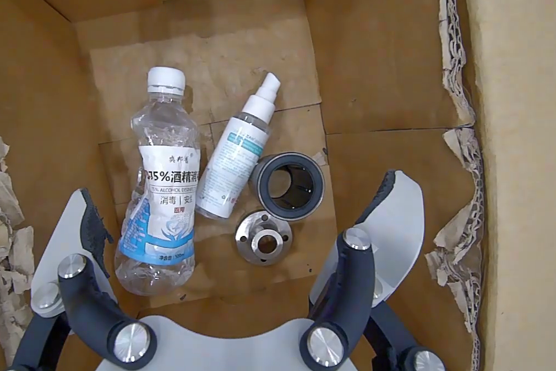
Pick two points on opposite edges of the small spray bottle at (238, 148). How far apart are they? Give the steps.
Physical span ~ 14.2 cm
Opposite edges: (204, 215), (276, 76)
Span in the image = sqrt((276 - 204)**2 + (215 - 76)**2) = 157 px
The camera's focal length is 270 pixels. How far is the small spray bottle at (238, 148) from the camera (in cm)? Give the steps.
Distance = focal length * physical span / span in the image = 270 * 14.2 / 157 = 24.4 cm
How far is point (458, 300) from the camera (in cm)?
13.9
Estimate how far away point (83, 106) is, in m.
0.243
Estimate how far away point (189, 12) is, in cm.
25.5
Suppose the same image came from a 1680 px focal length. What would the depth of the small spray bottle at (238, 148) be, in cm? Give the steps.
Distance = focal length * physical span / span in the image = 1680 * 14.2 / 157 = 151.9 cm
